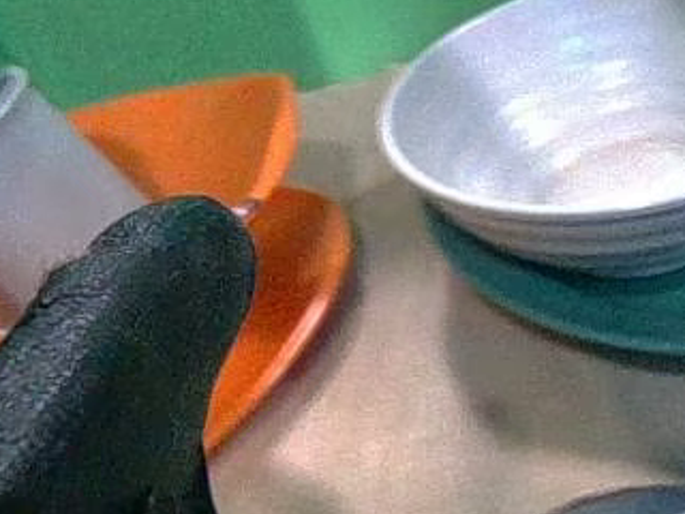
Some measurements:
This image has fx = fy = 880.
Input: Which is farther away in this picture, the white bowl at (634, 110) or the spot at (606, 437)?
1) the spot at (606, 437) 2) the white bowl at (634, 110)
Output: 2
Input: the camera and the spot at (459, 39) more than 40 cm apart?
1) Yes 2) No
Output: 2
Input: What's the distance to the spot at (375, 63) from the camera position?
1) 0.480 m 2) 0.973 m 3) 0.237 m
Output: 1
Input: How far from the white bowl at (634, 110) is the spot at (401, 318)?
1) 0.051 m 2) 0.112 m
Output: 2
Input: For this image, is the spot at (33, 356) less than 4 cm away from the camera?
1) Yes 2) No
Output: 2
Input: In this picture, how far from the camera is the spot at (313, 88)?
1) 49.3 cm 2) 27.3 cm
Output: 1
